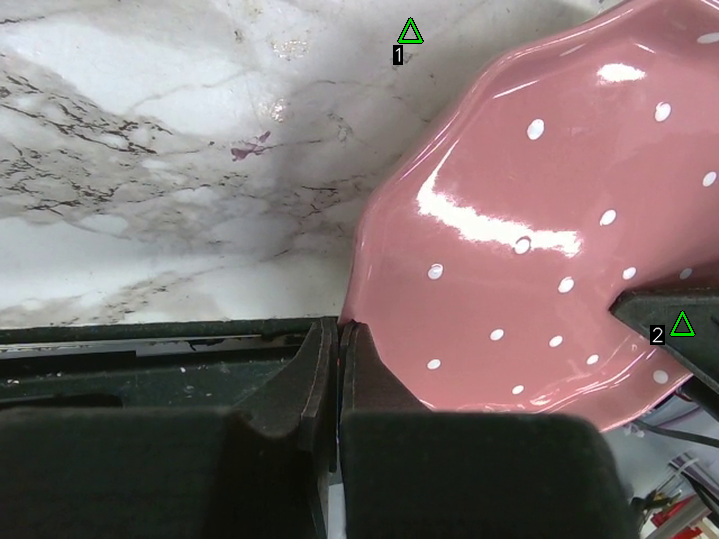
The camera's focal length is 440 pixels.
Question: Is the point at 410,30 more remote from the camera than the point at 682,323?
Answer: no

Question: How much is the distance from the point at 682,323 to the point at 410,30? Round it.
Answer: around 0.16 meters

